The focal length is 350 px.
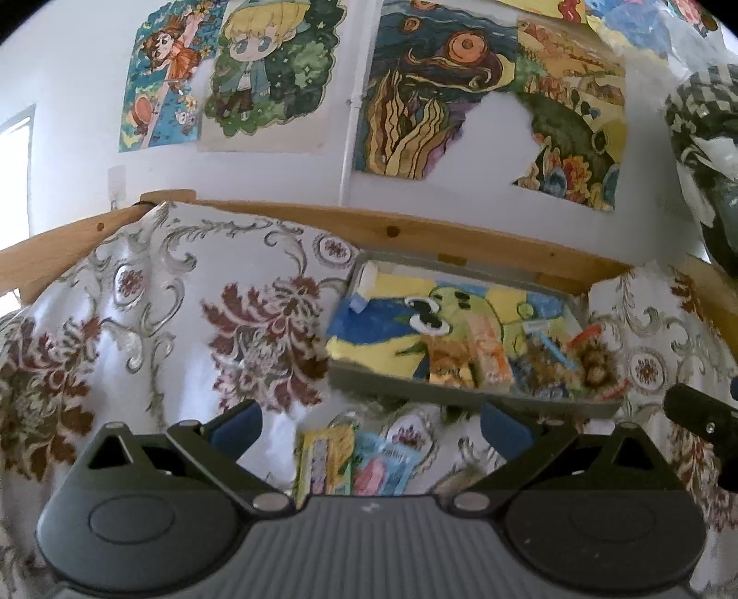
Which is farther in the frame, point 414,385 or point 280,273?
point 280,273

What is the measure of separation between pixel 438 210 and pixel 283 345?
394 millimetres

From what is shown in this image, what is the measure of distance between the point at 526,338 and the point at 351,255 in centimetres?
28.3

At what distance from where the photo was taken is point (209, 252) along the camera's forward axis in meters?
0.384

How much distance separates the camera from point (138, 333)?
11.89 inches

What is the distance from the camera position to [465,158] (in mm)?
557

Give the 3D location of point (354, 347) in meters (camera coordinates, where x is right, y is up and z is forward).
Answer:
(-0.020, -0.032, 0.392)

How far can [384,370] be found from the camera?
381 mm

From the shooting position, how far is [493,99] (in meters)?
0.504

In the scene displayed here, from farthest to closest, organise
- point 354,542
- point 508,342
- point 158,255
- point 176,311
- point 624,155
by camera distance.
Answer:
point 624,155
point 508,342
point 158,255
point 176,311
point 354,542

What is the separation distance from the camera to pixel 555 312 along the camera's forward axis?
51.4cm

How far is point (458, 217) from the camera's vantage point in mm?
602

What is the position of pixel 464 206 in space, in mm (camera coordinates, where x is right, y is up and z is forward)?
(171, 209, 593)

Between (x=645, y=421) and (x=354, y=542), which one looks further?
(x=645, y=421)

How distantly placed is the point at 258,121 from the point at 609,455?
2.252ft

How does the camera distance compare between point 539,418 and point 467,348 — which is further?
point 467,348

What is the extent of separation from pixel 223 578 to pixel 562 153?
727mm

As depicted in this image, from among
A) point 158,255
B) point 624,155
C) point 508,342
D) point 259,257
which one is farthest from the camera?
point 624,155

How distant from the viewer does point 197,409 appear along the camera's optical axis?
0.279 metres

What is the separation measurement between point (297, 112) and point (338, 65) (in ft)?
0.391

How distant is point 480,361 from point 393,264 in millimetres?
235

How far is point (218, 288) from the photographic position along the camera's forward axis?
0.364 metres

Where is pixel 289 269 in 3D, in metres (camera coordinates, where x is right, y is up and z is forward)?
(-0.105, 0.064, 0.424)
